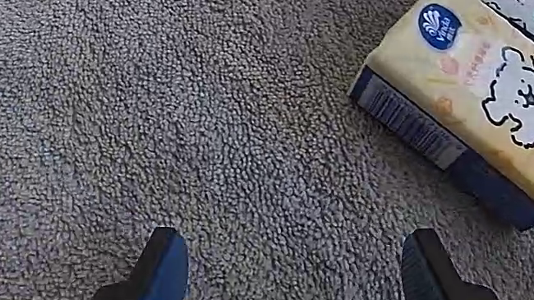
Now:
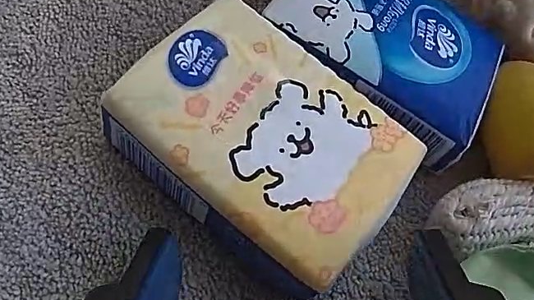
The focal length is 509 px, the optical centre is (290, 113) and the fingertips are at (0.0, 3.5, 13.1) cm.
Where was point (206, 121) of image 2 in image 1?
[459, 78]
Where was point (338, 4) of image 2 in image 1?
out of view
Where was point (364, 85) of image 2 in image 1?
out of view
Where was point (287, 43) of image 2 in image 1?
[497, 17]
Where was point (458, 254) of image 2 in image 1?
out of view
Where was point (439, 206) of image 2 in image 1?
out of view
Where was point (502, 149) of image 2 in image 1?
out of view
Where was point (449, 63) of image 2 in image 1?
out of view
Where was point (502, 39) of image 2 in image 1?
out of view
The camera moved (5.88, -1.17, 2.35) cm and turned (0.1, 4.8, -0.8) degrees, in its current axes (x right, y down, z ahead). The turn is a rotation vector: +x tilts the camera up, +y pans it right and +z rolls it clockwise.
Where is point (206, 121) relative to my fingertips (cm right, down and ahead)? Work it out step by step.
Match in image 1: (459, 78)
Lens distortion: small
With the camera's turn undone = (459, 78) rotated by (-0.1, -4.8, 0.8) degrees = (413, 82)
Parallax in x = 413 - 206 = 207 px
Pixels from centre = 413 - 290 = 123 px
Depth = (focal length * move right - pixels from centre * move ahead) / parallax = (509 * 5.88 - 123 * 2.35) / 207 = (2992.92 - 289.05) / 207 = 2703.87 / 207 = 13.1 cm
Right of the camera = (x - centre x) * depth / focal length = (206 - 290) * 13.1 / 509 = -2.2 cm
Down from the camera = (y - centre y) * depth / focal length = (121 - 113) * 13.1 / 509 = 0.2 cm
From the fingertips = (right, down, depth) - fingertips = (-2.2, 0.2, 13.1) - (0.0, 3.5, 13.1) = (-2.2, -3.3, 0.0) cm
Between the fingers? no
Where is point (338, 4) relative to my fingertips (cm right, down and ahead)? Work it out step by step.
Match in image 1: out of view, so can't triangulate
Estimated depth ~ 15.6 cm
Right of the camera = (x - centre x) * depth / focal length = (338 - 290) * 15.6 / 509 = 1.5 cm
Down from the camera = (y - centre y) * depth / focal length = (4 - 113) * 15.6 / 509 = -3.3 cm
From the fingertips = (right, down, depth) - fingertips = (1.5, -3.3, 15.6) - (0.0, 3.5, 13.1) = (1.5, -6.8, 2.5) cm
Between the fingers? no
